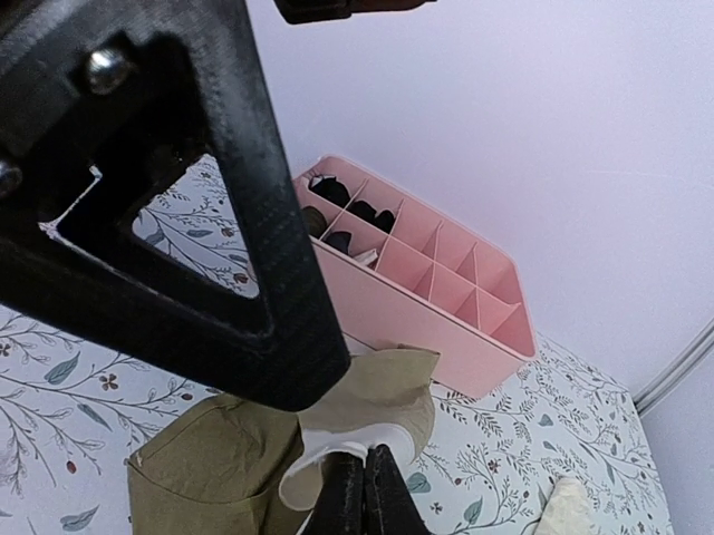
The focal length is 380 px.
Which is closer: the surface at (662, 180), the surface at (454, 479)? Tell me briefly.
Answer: The surface at (454, 479) is closer to the camera.
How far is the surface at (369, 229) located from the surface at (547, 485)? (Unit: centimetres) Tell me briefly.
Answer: My estimate is 34.2 centimetres.
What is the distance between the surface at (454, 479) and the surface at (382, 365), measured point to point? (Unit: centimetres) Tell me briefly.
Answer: ~12.1 centimetres
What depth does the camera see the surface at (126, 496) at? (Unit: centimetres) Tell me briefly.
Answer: Roughly 16.5 centimetres from the viewpoint.
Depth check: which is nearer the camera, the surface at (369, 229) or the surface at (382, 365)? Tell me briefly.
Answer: It's the surface at (382, 365).
